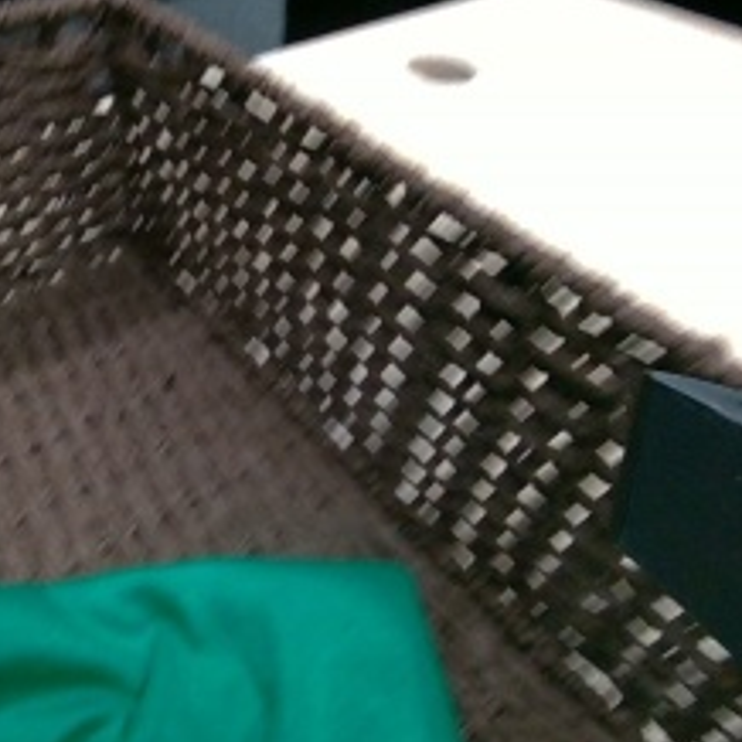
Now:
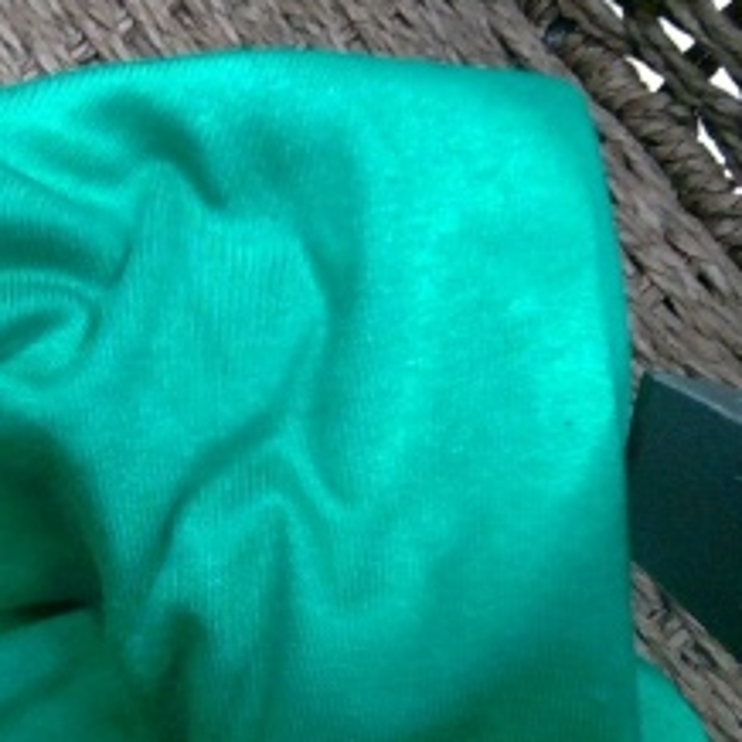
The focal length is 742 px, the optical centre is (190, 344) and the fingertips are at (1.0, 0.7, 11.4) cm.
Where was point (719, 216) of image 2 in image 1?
[528, 646]
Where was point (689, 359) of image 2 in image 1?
out of view
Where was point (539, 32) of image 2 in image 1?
[394, 529]
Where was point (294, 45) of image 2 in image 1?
[241, 552]
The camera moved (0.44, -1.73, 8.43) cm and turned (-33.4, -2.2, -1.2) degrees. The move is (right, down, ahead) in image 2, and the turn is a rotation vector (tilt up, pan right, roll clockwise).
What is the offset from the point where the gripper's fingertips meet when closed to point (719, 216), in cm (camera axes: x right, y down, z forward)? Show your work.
Match in image 1: (528, 646)
Lens distortion: small
Corrected for the turn = (528, 646) rotated by (33.4, 2.2, 1.2) degrees = (541, 205)
Disparity in x = 541 - 719 = -178 px
Pixels from centre = 541 - 190 = 351 px
Depth = (focal length * move right - pixels from centre * move ahead) / disparity = (742 * 0.44 - 351 * 8.43) / (-178) = (326.48 - 2958.93) / (-178) = -2632.45 / (-178) = 14.8 cm
Right of the camera ≈ 10.7 cm
Down from the camera ≈ -2.6 cm
Offset = (right, down, depth) - fingertips = (10.7, -2.6, 14.8) - (1.0, 0.7, 11.4) = (9.7, -3.3, 3.4) cm
Between the fingers? no
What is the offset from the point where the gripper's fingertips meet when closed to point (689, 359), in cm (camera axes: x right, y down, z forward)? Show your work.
Match in image 1: out of view, so can't triangulate
Depth ≈ 13.9 cm
Right of the camera = (x - centre x) * depth / focal length = (689 - 190) * 13.9 / 742 = 9.3 cm
Down from the camera = (y - centre y) * depth / focal length = (359 - 344) * 13.9 / 742 = 0.3 cm
Offset = (right, down, depth) - fingertips = (9.3, 0.3, 13.9) - (1.0, 0.7, 11.4) = (8.3, -0.4, 2.5) cm
Between the fingers? no
